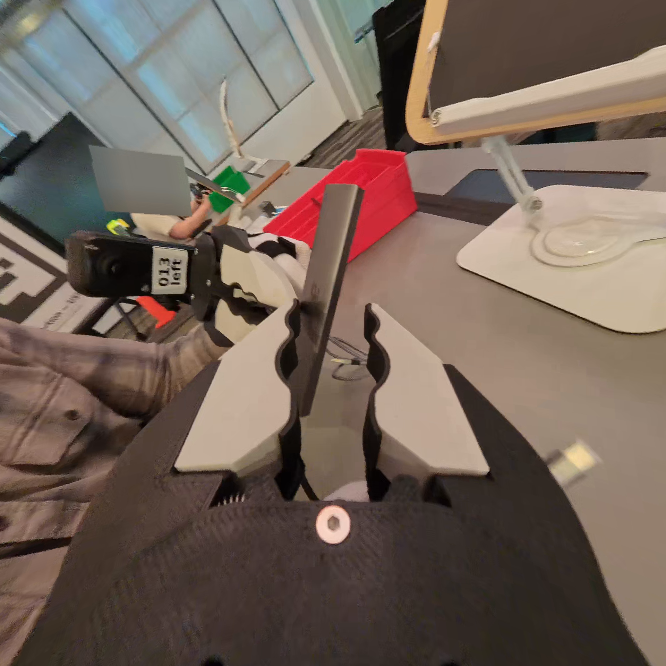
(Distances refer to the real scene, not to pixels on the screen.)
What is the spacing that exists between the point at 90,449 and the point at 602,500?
1.515ft

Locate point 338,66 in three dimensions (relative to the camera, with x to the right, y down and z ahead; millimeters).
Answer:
(73, -3875, 4057)

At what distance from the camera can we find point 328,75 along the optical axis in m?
4.341

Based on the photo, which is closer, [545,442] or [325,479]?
[545,442]

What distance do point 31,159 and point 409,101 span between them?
3.937 meters

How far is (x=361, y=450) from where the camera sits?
0.984 feet

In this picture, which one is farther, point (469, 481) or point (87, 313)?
point (87, 313)

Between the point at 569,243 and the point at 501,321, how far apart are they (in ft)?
0.368

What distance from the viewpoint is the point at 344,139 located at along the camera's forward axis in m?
4.277

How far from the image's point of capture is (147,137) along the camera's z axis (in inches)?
155.39

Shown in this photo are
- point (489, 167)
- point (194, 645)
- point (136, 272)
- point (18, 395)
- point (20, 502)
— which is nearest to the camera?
point (194, 645)

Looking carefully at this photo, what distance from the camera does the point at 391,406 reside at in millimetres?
78

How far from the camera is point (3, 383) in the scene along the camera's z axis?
275 millimetres

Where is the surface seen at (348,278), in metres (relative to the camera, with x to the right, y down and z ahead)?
(0.028, -0.101, 0.521)

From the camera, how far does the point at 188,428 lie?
0.070m

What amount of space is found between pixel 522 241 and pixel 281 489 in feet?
1.312

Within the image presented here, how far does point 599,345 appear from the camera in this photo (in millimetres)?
241

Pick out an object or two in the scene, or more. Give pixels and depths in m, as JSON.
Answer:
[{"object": "grey worktop", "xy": [468, 360], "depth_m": 0.296}]
